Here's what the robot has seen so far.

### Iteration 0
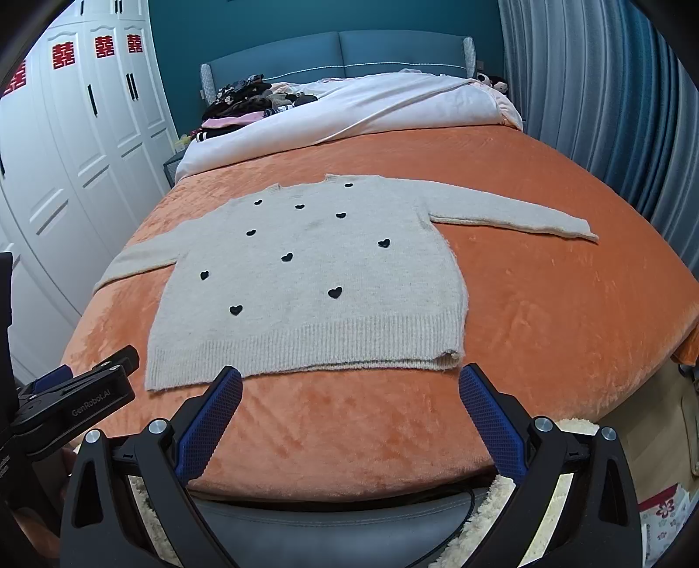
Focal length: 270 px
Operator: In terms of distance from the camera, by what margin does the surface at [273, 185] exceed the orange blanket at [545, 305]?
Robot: ~12.8 inches
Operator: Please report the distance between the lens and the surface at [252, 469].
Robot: ~8.9 inches
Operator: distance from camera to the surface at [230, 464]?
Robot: ~9.0 inches

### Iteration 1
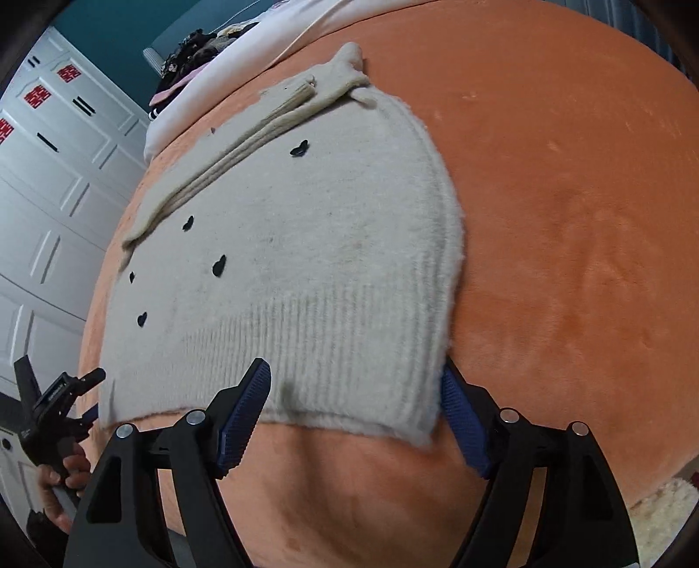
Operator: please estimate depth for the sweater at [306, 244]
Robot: ~6.2 inches
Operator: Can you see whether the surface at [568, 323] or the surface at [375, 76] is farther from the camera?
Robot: the surface at [375, 76]
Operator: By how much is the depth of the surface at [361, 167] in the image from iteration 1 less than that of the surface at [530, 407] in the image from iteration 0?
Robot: 2.4 inches

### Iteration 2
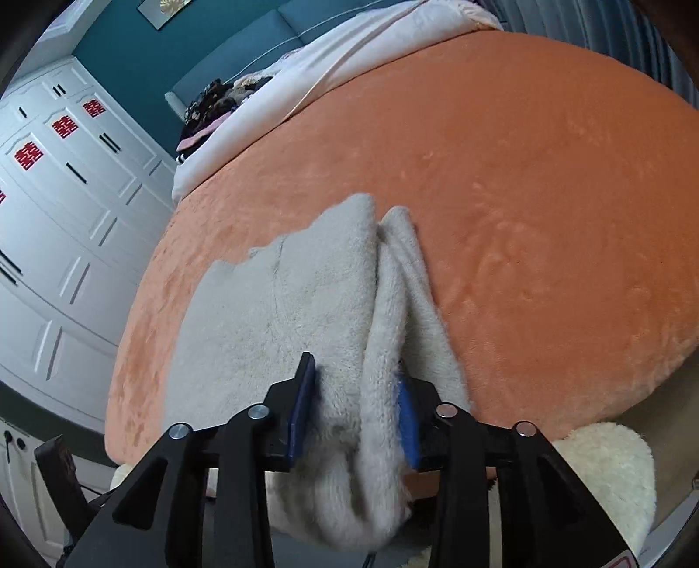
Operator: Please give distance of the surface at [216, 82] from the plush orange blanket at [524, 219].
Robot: ~59.4 inches
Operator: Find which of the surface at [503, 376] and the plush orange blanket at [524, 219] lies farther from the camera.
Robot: the plush orange blanket at [524, 219]
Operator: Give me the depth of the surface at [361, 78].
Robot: ~28.8 inches
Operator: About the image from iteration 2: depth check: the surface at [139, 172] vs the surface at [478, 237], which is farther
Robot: the surface at [139, 172]
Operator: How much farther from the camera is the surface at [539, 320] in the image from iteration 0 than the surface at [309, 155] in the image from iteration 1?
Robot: 3.9 inches
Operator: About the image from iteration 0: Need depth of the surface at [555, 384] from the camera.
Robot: ~9.4 inches
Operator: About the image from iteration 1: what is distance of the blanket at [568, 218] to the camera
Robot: ~3.8 inches
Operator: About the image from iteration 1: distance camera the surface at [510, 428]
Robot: ~2.4 inches
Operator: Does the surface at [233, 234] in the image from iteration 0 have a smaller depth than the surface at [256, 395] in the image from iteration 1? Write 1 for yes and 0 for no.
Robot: 0
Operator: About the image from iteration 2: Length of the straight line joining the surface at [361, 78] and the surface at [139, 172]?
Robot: ~64.9 inches
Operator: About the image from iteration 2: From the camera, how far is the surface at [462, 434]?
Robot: ~2.6 inches
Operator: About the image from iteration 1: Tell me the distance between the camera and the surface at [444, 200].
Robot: ~5.0 inches
